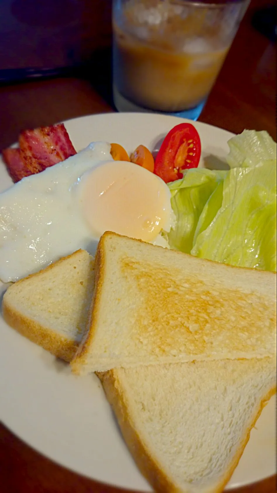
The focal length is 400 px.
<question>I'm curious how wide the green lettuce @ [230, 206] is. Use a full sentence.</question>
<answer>From the image, the width of the green lettuce @ [230, 206] is estimated at 0.068 m.</answer>
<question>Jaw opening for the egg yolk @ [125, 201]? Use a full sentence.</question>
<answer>The real width of the egg yolk @ [125, 201] is roughly 0.043 m.</answer>
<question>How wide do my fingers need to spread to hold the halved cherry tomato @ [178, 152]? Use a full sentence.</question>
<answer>The physical width of the halved cherry tomato @ [178, 152] comes out to 0.021 m.</answer>
